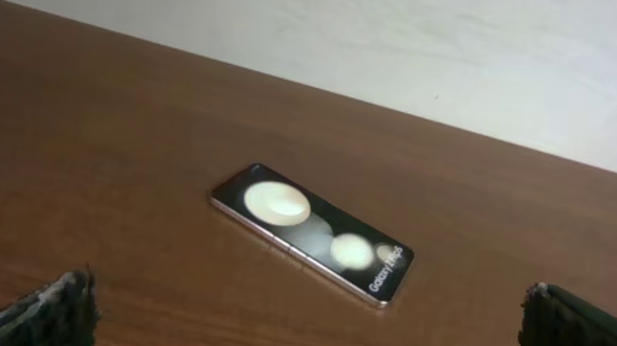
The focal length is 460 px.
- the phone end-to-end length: 16.6 cm
